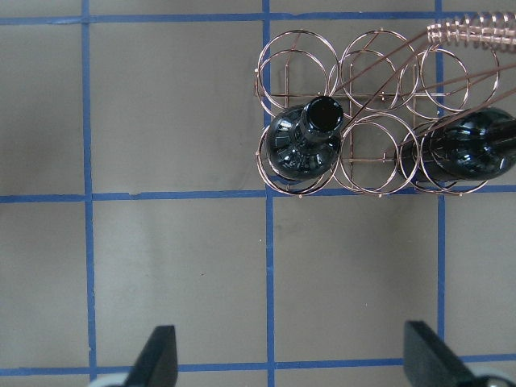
If you flipped this picture across its vertical axis, on which side of the bottle near (303, 135) would the coiled handle be: left or right?
left

If someone meant to list the bottle near (303, 135) and the coiled handle from left to right but mistakenly went right to left, which would they name first, the bottle near (303, 135) or the coiled handle?
the coiled handle

If you moved straight from the lens to each object at the same pace, which trip, to the coiled handle or the bottle near (303, 135), would be quicker?
the coiled handle

